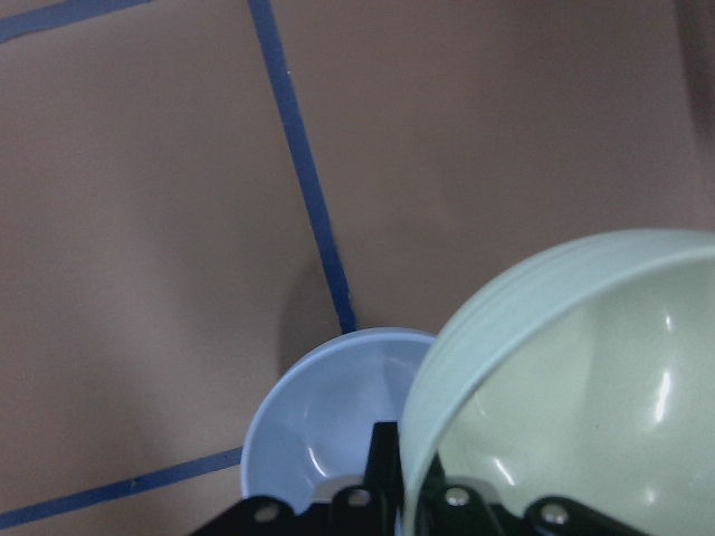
Operator: Between point [679, 241] and point [36, 306], which is further from where the shot was taken?
Robot: point [36, 306]
Operator: If I'm looking through this camera, how far away is point [275, 364], in m?
Robot: 0.283 m
Operator: How far does the camera sit from point [307, 456], in m?
Robot: 0.275 m
Operator: Camera-to-point [518, 241] range, in m?
Robot: 0.276 m
Operator: What distance is point [382, 239] from the camera at, in m?
Robot: 0.271 m
